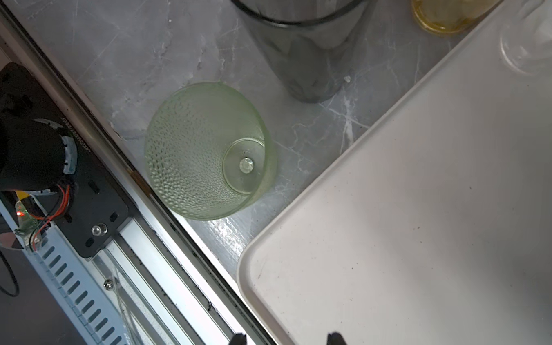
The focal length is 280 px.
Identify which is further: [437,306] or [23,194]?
[23,194]

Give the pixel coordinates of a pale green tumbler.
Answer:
[201, 152]

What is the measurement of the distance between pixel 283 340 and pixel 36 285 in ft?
0.85

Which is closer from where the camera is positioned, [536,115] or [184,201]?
[184,201]

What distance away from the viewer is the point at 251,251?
249 mm

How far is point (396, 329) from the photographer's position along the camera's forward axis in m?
0.23

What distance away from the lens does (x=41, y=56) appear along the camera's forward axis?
0.32 meters

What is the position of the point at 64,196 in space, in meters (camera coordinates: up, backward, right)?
(-0.023, -0.279, -0.204)

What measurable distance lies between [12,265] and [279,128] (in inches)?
12.18

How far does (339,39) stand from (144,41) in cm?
23.0

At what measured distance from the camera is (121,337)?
273 millimetres

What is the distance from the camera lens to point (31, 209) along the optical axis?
29.3 centimetres

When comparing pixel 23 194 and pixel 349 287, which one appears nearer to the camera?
pixel 349 287

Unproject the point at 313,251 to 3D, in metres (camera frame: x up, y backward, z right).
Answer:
(-0.068, -0.244, 0.034)

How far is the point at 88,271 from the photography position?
0.932ft

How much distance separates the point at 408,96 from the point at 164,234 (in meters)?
0.26

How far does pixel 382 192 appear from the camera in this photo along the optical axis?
9.33 inches

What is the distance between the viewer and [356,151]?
24.3cm
